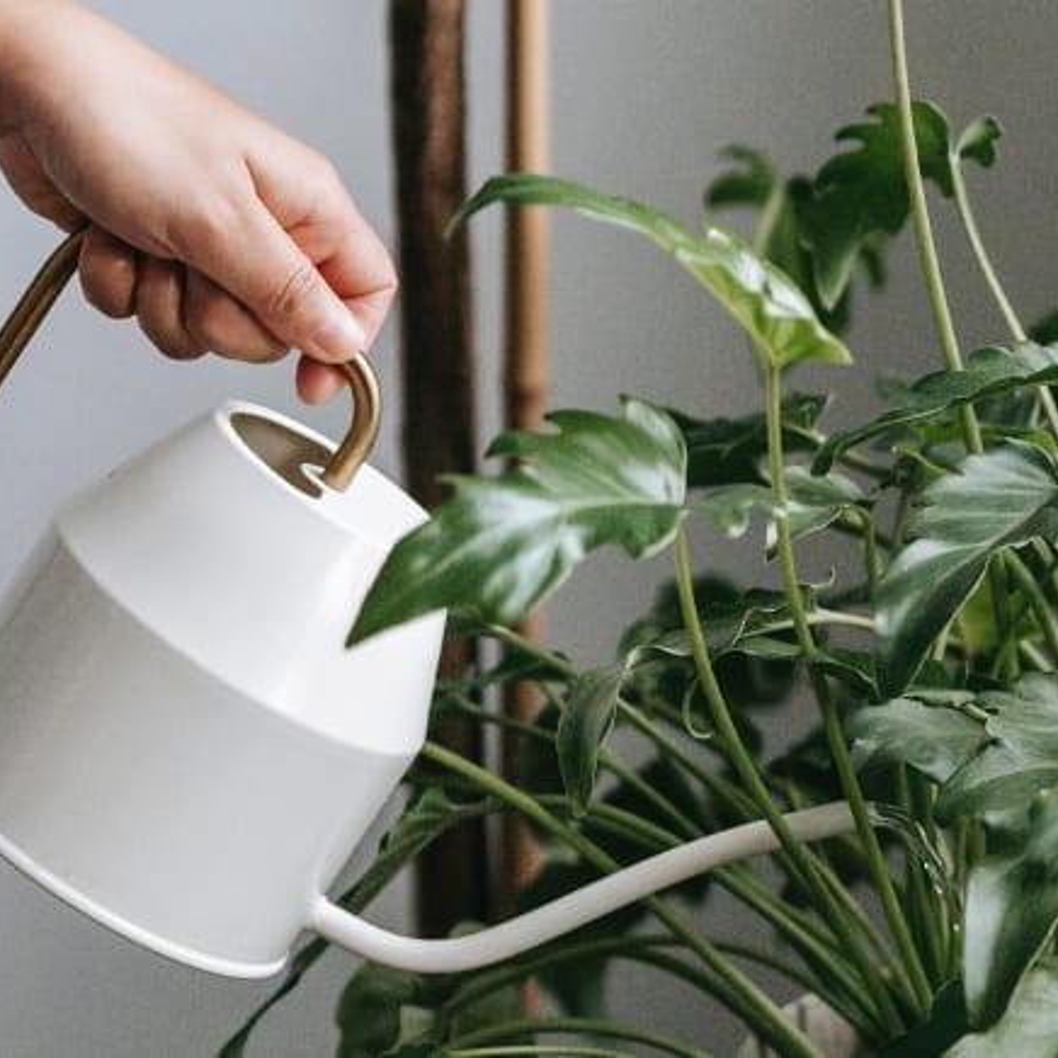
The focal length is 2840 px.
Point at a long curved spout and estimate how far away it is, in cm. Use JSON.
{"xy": [569, 903], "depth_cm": 83.1}
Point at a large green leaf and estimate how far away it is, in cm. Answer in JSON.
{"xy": [702, 260], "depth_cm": 73.8}
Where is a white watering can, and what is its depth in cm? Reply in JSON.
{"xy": [207, 687], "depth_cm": 76.7}
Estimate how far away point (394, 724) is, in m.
0.804
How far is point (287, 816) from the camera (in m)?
0.785
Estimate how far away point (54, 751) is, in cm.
77.7
